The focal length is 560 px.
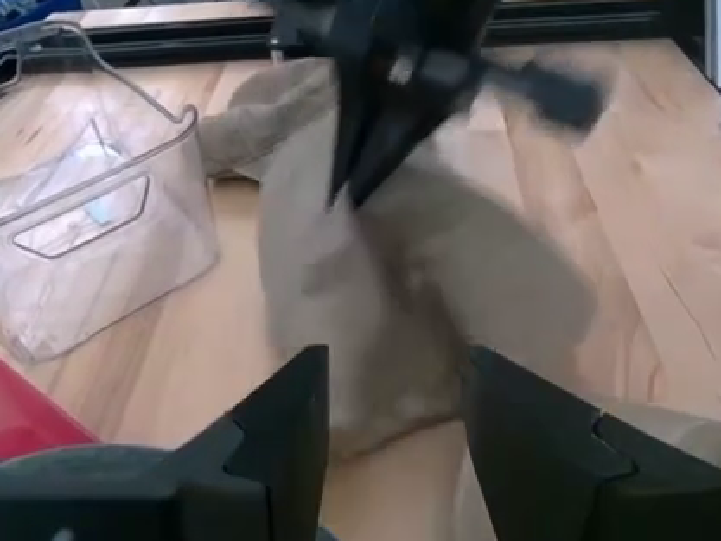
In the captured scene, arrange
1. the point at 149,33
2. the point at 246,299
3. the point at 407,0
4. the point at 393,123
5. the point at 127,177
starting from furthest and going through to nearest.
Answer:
the point at 149,33 → the point at 246,299 → the point at 127,177 → the point at 393,123 → the point at 407,0

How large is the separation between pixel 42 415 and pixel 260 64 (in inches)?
18.31

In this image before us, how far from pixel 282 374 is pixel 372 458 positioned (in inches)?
8.42

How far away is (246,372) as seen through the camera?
1.082 feet

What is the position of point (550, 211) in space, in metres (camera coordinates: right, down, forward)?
(0.141, -0.044, 0.419)

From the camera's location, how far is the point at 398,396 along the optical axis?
0.287m

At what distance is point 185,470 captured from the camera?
0.060m

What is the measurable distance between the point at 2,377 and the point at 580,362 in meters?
0.313

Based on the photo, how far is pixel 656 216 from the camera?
1.345 ft

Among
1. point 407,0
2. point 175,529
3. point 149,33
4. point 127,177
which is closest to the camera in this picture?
point 175,529

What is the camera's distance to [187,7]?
2.457 feet

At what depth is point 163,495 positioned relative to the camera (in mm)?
35

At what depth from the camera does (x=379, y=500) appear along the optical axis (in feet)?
0.893

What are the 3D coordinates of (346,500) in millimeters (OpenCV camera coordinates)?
(-7, 113, 273)

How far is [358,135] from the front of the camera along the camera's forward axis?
0.269m

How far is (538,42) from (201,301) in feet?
1.577

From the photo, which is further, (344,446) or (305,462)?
(344,446)

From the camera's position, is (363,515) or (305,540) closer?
(305,540)

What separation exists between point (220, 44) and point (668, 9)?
0.492 m

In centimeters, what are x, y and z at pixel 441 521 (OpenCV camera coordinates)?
(3.8, 11.9, 26.4)

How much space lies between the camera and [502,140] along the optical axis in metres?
0.492

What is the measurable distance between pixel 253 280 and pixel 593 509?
340 millimetres

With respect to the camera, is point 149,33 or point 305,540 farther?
point 149,33
